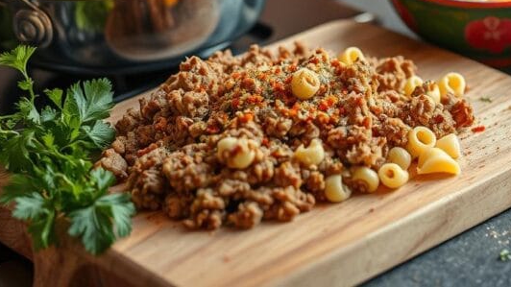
est. length of the cooked ground beef near (267, 131) - 8.6 in
depth of the colorful patterned bowl near (496, 17) - 48.3 in
camera range to the fresh parsley bunch near (32, 167) - 41.9 in
distance the cooked ground beef near (267, 131) to the colorful patterned bowl near (496, 17) - 8.8 in
